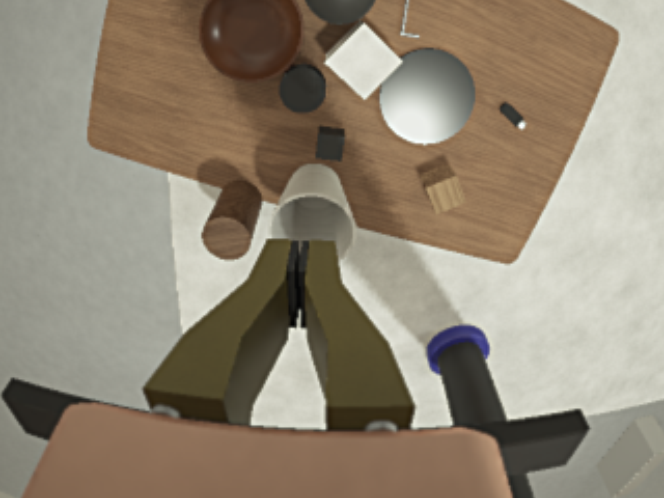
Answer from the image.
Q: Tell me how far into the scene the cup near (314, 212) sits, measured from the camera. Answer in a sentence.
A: The camera is 485 millimeters from the cup near (314, 212).
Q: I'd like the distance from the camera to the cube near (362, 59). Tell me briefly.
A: About 360 millimeters.
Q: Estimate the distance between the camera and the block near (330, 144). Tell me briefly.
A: Approximately 426 millimeters.
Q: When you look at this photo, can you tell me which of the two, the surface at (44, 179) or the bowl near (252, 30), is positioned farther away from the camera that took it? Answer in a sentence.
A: The surface at (44, 179) is farther.
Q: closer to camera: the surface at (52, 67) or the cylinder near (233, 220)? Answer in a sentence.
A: It looks like the cylinder near (233, 220) is nearer.
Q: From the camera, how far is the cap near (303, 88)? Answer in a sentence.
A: I'd say 398 millimeters.
